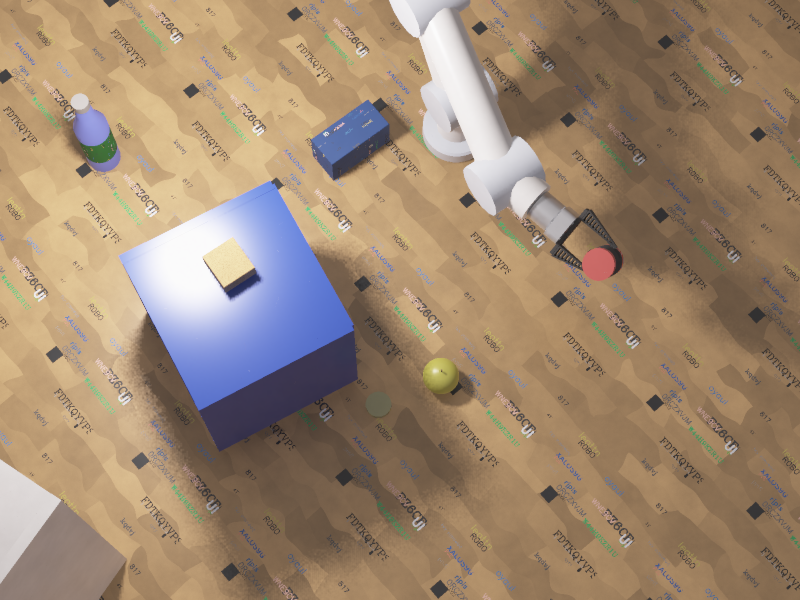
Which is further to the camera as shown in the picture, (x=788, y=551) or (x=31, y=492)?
(x=788, y=551)

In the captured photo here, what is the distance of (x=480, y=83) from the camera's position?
8.019 ft

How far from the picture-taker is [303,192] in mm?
2730

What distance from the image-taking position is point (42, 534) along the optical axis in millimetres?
2025

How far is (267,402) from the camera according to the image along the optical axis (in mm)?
2458

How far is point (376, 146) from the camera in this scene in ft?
8.99

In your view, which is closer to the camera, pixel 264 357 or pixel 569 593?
pixel 264 357

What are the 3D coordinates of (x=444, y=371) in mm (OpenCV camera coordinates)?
(76, 122, 2567)

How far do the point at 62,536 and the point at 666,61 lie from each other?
4.703 feet

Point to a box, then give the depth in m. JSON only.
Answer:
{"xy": [229, 264], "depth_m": 2.346}

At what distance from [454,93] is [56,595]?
100.6 cm

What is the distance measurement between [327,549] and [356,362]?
319mm

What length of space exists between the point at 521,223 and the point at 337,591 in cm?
73.4

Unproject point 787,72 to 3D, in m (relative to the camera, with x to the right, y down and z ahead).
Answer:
(0.725, -0.426, 2.812)

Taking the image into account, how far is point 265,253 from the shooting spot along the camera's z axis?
93.77 inches

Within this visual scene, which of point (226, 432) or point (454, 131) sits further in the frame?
point (454, 131)

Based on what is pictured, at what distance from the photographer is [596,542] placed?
253.5 centimetres

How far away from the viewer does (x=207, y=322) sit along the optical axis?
7.695 ft
